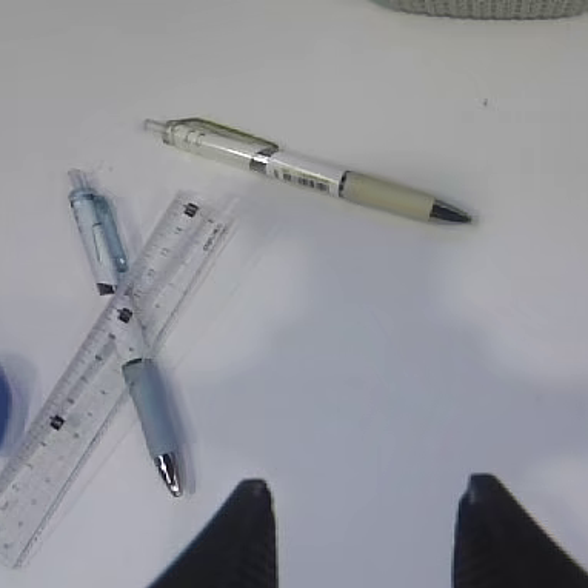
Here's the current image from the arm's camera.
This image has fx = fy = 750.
1. Would you say the ruler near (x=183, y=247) is left or right of the gripper?
To reach the ruler, the hand has to go left.
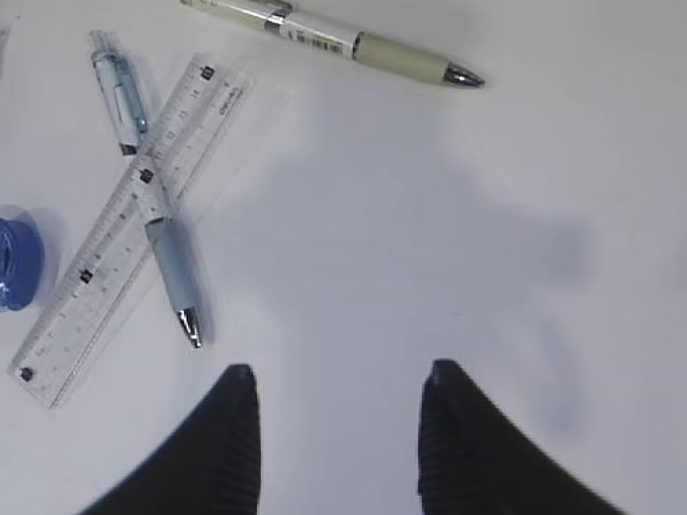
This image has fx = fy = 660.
2. Would you say the ruler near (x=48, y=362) is left or right of the gripper?
To reach the ruler, the hand has to go left.
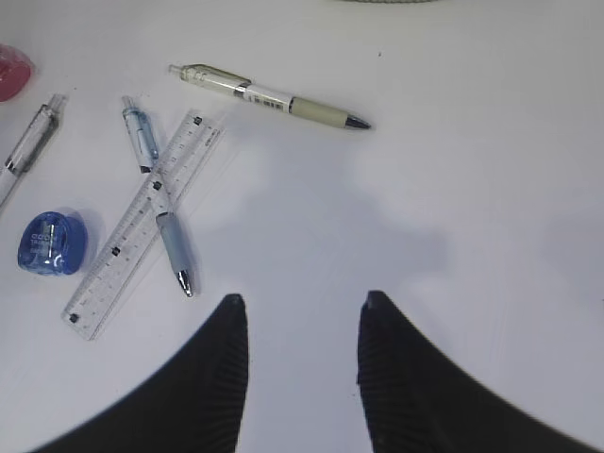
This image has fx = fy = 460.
3. Would you say the white-green pen near (x=214, y=79) is left or right of the gripper?
To reach the white-green pen near (x=214, y=79), the hand has to go left.
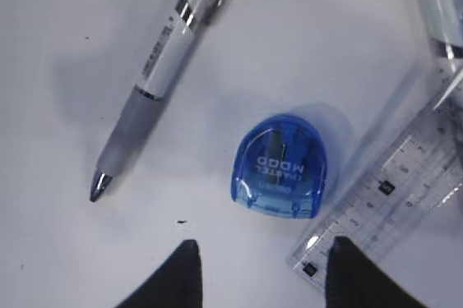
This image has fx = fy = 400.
4. Would you say the ruler is left or right of the gripper?
To reach the ruler, the hand has to go right.
